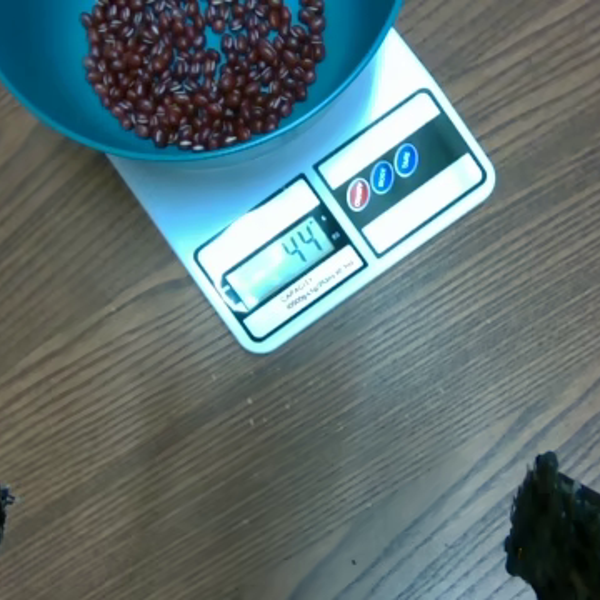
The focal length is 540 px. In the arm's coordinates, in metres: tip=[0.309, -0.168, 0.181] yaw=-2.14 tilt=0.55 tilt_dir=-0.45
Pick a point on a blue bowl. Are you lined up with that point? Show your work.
Blue bowl: at (29, 34)
Spot straight below the gripper: (290, 397)
Error right in the picture ~ -0.108 m
Error up in the picture ~ 0.155 m
Picture right, in the arm's axes = (cos(yaw), sin(yaw)) = (cos(-2.14), sin(-2.14)) = (-0.539, -0.842)
Picture up, in the arm's axes = (-sin(yaw), cos(yaw)) = (0.842, -0.539)
Move = error right * picture right + error up * picture up = -0.108 * (-0.539, -0.842) + 0.155 * (0.842, -0.539) = (0.189, 0.007) m
Goal = tip + move = (0.309, -0.168) + (0.189, 0.007) = (0.498, -0.161) m
Length of the move = sqrt(0.189**2 + 0.007**2) = 0.189 m
Lined up (within 0.02 m)? 0.189 >= 0.02, so no
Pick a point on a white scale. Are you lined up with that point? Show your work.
White scale: at (289, 217)
Spot straight below the gripper: (290, 397)
Error right in the picture ~ -0.001 m
Error up in the picture ~ 0.090 m
Picture right, in the arm's axes = (cos(yaw), sin(yaw)) = (cos(-2.14), sin(-2.14)) = (-0.539, -0.842)
Picture up, in the arm's axes = (-sin(yaw), cos(yaw)) = (0.842, -0.539)
Move = error right * picture right + error up * picture up = -0.001 * (-0.539, -0.842) + 0.090 * (0.842, -0.539) = (0.076, -0.048) m
Goal = tip + move = (0.309, -0.168) + (0.076, -0.048) = (0.385, -0.216) m
Length of the move = sqrt(0.076**2 + (-0.048)**2) = 0.090 m
Lined up (within 0.02 m)? 0.090 >= 0.02, so no
